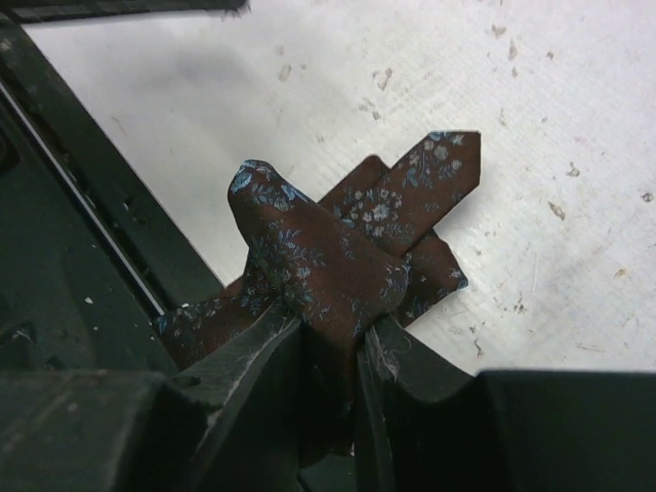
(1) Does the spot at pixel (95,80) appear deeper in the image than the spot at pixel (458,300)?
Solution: Yes.
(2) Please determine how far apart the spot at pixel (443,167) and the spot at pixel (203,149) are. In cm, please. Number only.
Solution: 14.4
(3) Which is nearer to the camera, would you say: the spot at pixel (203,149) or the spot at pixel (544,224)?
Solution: spot at pixel (544,224)
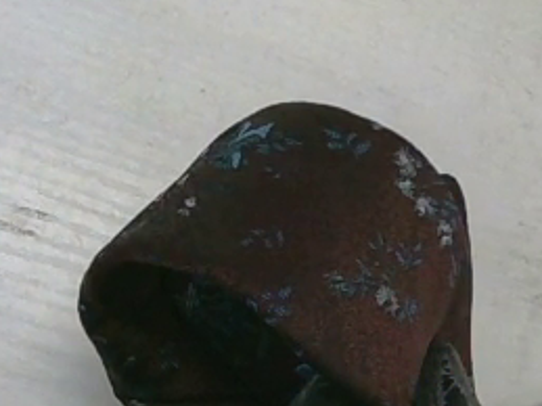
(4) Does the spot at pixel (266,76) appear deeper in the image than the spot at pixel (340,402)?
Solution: Yes.
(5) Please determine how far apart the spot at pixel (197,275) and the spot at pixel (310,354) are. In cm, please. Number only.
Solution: 2.0
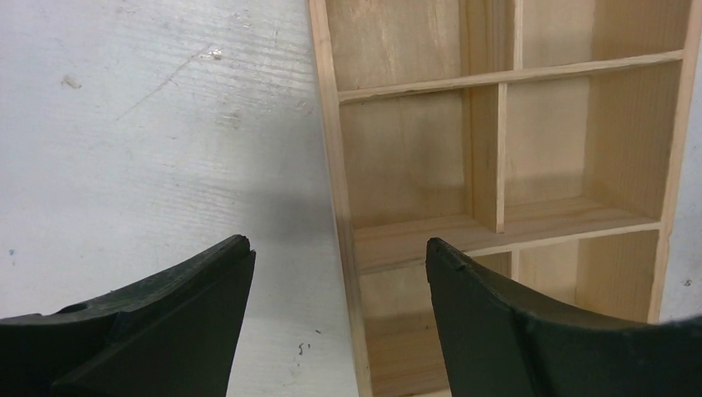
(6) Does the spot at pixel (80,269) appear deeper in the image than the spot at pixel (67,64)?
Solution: Yes.
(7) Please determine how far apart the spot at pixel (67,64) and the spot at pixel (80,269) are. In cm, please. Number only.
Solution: 10.8
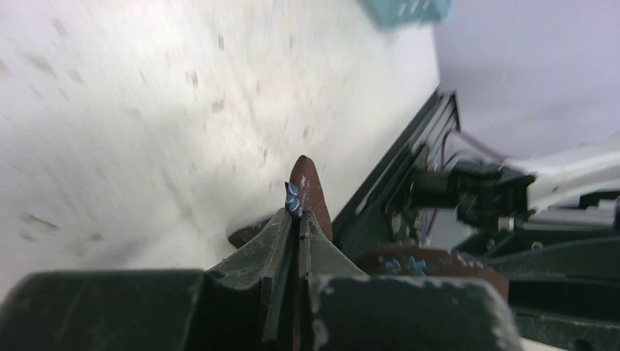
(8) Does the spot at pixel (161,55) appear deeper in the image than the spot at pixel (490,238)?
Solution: No.
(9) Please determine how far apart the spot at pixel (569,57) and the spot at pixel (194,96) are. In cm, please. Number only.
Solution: 63.0
